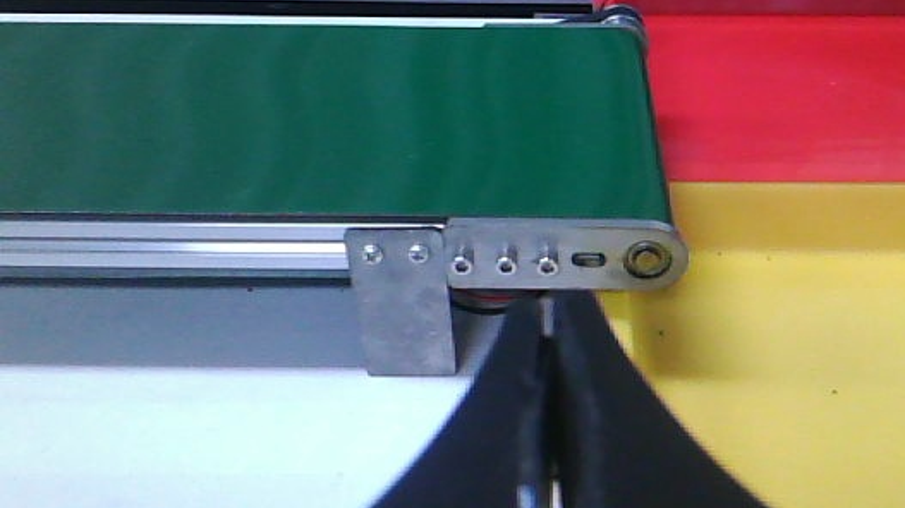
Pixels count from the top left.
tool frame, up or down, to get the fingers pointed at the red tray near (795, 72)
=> down
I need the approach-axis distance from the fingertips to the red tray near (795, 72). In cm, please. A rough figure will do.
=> 40 cm
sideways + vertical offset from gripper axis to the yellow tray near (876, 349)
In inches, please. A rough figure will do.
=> 5 in to the right and 5 in down
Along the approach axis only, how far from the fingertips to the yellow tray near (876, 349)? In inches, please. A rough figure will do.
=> 7 in
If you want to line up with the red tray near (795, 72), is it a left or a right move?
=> right
